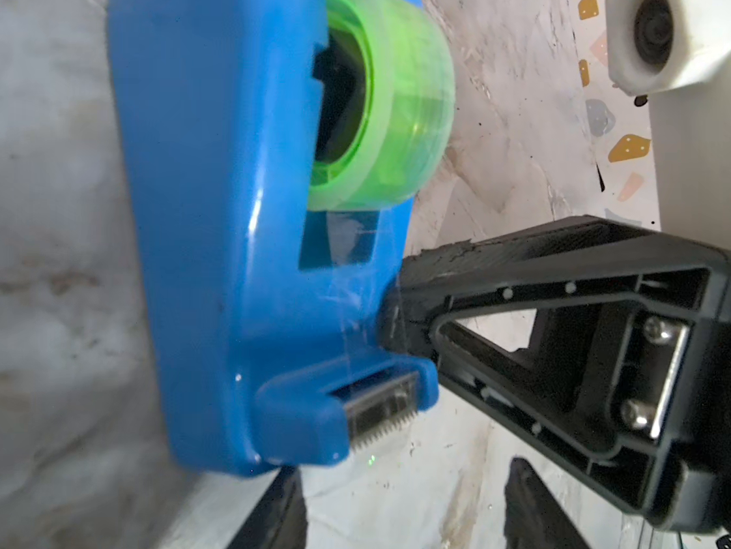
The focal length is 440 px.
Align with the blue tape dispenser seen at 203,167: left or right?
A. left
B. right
A
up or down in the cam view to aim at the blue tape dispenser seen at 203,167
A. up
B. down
A
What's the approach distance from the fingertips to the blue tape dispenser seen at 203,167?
1.2 cm
